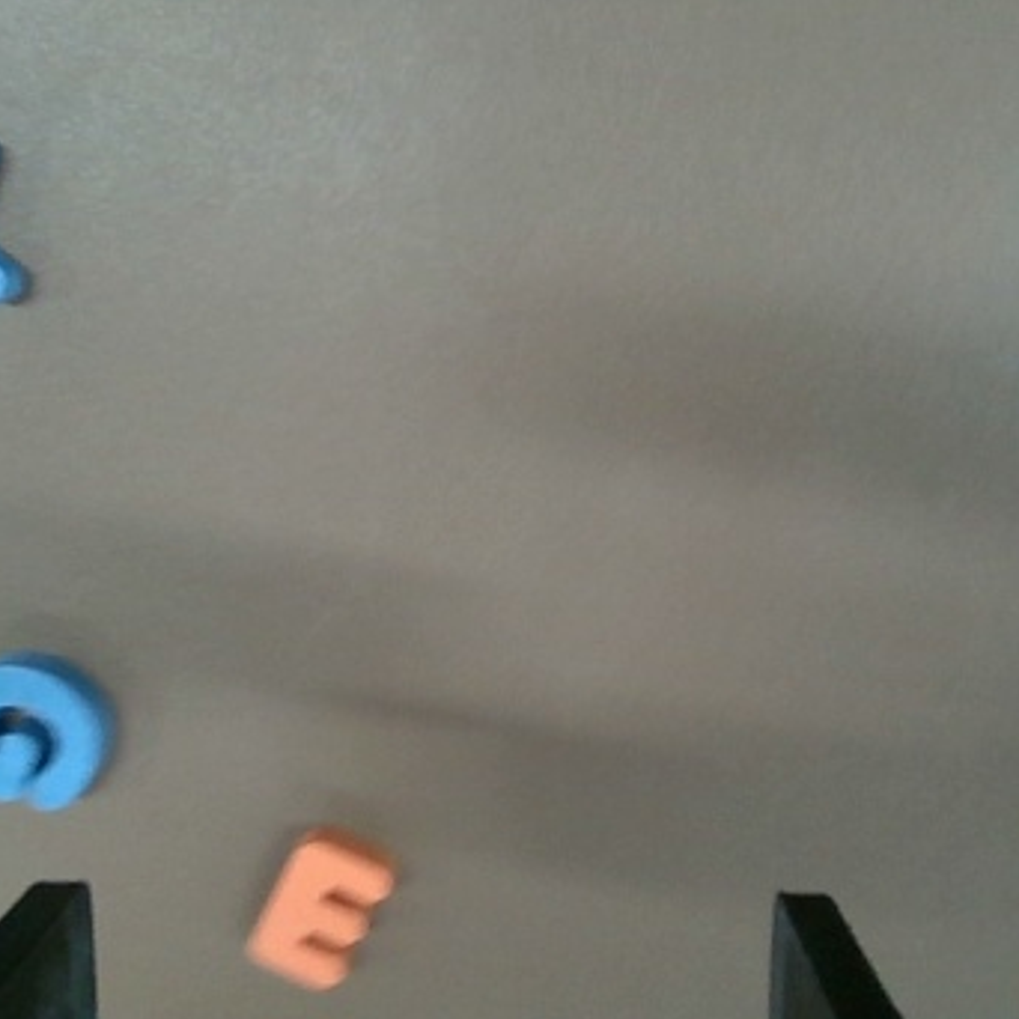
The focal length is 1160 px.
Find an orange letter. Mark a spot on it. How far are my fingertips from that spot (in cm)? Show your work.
Where the fingertips would meet: pixel (434, 947), depth ≈ 16.4 cm
Orange letter: pixel (335, 877), depth ≈ 23.9 cm
Ahead = object depth - fingertip depth = 23.9 - 16.4 = 7.5 cm
Right of the fingertips ≈ -2.5 cm
Down from the fingertips ≈ 1.4 cm
Straight-line distance = √(ahead² + right² + down²) = √(7.5² + (-2.5)² + 1.4²) = 8.0 cm
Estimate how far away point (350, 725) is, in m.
0.240
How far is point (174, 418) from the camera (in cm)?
22.7
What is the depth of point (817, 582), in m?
0.228
